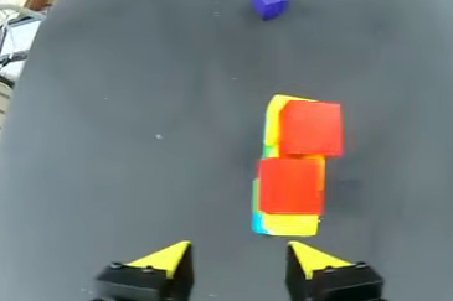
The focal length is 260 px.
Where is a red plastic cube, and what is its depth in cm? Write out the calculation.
Position in the image: (310, 125)
Endpoints: (310, 102), (310, 154)
Apparent size = 154 - 102 = 52 px
Real size ≈ 2.8 cm
Depth = focal length · real size / apparent size = 260 · 2.8 / 52 = 14.0 cm
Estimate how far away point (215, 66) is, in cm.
25.7
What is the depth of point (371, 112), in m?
0.27
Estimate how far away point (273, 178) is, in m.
0.15
